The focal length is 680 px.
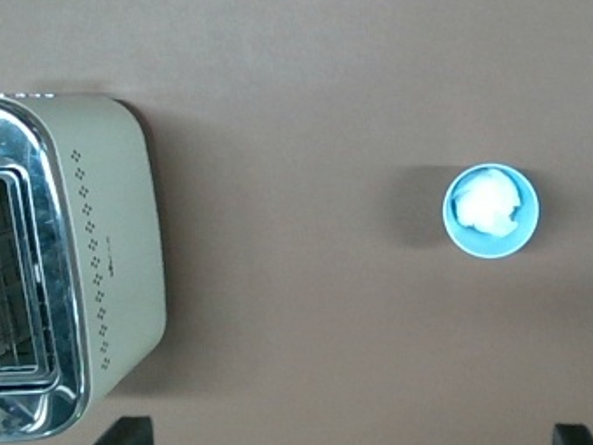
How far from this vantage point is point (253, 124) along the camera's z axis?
0.640 metres

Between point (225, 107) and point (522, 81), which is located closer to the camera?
point (522, 81)

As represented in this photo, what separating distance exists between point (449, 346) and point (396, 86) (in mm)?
254

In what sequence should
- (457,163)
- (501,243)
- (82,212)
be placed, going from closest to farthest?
(82,212) < (501,243) < (457,163)

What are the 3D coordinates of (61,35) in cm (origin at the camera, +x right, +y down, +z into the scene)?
(-21.5, -17.4, 65.8)

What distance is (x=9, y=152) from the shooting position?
0.486 m

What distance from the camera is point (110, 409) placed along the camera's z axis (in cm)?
72.1

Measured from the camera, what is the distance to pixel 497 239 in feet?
1.910

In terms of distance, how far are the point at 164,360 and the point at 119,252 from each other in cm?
17.1

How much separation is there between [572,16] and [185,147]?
375mm

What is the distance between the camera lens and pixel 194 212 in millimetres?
666

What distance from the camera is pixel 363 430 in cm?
67.7

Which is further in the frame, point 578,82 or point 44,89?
point 44,89

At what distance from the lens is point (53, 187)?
19.40 inches

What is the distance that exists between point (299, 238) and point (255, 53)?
0.579ft

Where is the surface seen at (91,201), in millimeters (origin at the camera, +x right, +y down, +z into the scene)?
(-152, -16, 534)

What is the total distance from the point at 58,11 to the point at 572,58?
1.554 feet

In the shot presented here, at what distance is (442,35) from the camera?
1.947ft

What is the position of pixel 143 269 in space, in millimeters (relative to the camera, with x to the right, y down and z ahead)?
(-131, 41, 616)

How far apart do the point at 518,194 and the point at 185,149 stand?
0.312 meters

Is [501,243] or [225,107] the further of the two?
[225,107]

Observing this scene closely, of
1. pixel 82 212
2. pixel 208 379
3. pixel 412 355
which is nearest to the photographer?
pixel 82 212

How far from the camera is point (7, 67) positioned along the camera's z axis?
67.3 cm
